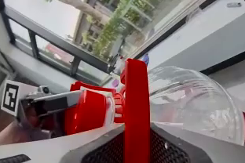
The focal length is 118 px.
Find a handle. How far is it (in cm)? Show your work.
Pixel: (133, 125)
Edge pixels: (124, 128), (150, 128)
Size in the image = 150 − 124 = 26 px
True size ≈ 2.1 cm
Distance from the camera = focal length × true size ÷ size in the image = 118 × 2.1 ÷ 26 = 9.5 cm
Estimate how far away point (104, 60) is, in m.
1.757
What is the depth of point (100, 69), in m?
1.709
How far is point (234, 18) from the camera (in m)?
0.507
